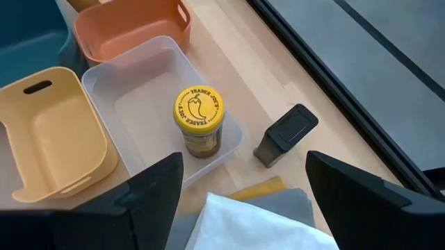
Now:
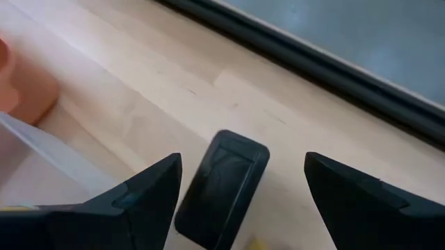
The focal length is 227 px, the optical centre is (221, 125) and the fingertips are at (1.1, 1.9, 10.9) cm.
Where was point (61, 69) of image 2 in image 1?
[194, 33]
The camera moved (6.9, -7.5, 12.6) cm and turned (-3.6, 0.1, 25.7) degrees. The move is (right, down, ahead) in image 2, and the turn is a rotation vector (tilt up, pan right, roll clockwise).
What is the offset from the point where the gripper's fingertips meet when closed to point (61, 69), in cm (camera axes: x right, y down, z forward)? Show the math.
Same point in image 1: (194, 33)
Lens distortion: small
Without the rotation = (194, 33) rotated by (3.6, -0.1, -25.7) degrees = (152, 38)
Disparity in x = 152 - 61 = 91 px
Pixels from centre = 152 - 221 = -69 px
Depth = (focal length * move right - pixels from centre * move ahead) / disparity = (227 * 6.9 - (-69) * 12.6) / 91 = (1566.3 - (-869.4)) / 91 = 2435.7 / 91 = 26.8 cm
Right of the camera: about -19.2 cm
Down from the camera: about -6.7 cm
From the fingertips = (right, down, depth) - fingertips = (-19.2, -6.7, 26.8) - (1.1, 1.9, 10.9) = (-20.3, -8.6, 15.9) cm
Would closing now pinch that exact spot? no
